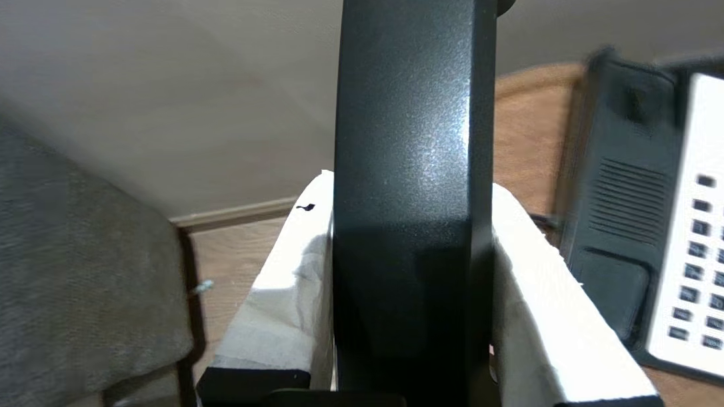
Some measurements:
* **distance the point at [405, 67] to the point at [523, 68] (metres):** 0.50
* **distance the point at [110, 365] to the point at [156, 181] (metres):** 0.28
* **distance the point at [679, 21] to the point at [197, 155] (metres):** 0.62
* **farthest of the point at [339, 248] and the point at [523, 68]:** point at [523, 68]
* **the point at [679, 21] observed depth (metres):** 0.49
* **lens-to-point at [405, 67] distance (metres):** 0.09
